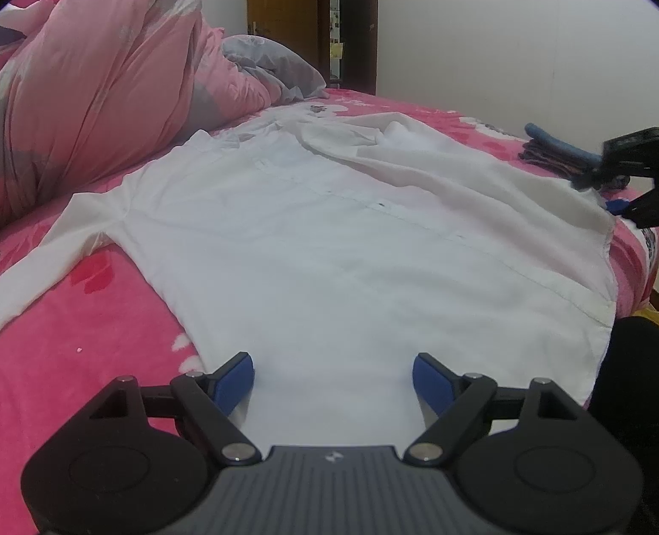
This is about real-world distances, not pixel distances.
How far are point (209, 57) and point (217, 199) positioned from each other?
43.8 centimetres

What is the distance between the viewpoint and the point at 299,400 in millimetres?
143

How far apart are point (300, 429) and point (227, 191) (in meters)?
0.283

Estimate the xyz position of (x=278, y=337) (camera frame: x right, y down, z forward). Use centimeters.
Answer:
(-2.8, 3.9, 17.4)

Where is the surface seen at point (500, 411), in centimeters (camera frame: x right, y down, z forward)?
(5.5, 4.6, 8.5)

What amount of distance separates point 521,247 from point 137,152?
596 millimetres

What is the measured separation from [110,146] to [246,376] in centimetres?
51.7

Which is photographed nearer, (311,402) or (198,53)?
(311,402)

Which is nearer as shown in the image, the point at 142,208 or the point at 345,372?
the point at 345,372

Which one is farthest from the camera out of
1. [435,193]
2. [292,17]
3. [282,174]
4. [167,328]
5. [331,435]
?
[292,17]

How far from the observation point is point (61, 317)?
0.186 metres

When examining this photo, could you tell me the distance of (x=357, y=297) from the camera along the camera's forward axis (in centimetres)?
20.0

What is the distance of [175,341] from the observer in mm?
177

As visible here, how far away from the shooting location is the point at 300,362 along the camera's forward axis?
0.529 ft

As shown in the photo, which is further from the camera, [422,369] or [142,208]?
[142,208]

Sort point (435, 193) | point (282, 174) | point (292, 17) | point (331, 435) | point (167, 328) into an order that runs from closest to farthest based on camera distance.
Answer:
point (331, 435), point (167, 328), point (435, 193), point (282, 174), point (292, 17)

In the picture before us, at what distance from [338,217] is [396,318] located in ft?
0.416

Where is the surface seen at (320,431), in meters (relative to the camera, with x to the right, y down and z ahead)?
(-0.004, 0.073, 0.131)

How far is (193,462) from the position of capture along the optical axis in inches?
2.03

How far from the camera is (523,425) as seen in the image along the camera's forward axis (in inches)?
2.35

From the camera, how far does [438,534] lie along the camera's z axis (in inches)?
1.35

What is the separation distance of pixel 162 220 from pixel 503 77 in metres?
1.606

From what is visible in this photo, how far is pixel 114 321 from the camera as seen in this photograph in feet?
0.620
